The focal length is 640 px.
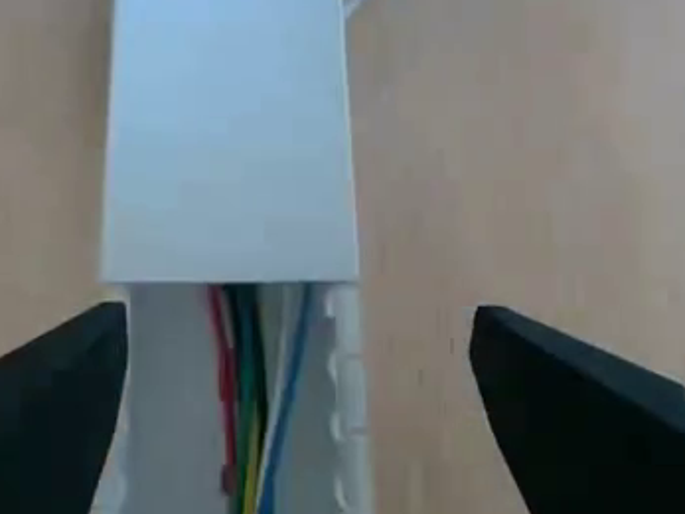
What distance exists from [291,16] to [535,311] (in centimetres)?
10.8

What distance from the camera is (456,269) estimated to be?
0.191 metres

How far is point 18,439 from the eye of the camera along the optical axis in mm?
63

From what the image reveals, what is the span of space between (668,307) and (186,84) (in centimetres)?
15.1

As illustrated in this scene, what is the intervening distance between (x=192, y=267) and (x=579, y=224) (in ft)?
0.410

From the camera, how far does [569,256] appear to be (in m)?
0.198

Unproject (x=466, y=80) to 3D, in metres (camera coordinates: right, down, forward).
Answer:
(0.038, -0.056, 0.207)

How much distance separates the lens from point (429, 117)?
0.660 ft

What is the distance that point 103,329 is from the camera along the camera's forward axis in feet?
0.291

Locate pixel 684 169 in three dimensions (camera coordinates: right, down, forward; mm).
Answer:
(104, -28, 212)

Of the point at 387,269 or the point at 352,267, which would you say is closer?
the point at 352,267

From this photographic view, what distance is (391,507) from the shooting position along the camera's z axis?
172 millimetres

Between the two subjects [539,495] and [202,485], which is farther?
[202,485]

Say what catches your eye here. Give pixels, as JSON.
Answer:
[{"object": "exposed cables", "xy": [245, 445]}]

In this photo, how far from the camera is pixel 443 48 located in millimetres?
208

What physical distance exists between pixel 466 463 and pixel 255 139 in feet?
0.341

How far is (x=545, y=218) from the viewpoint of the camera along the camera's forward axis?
0.656 ft
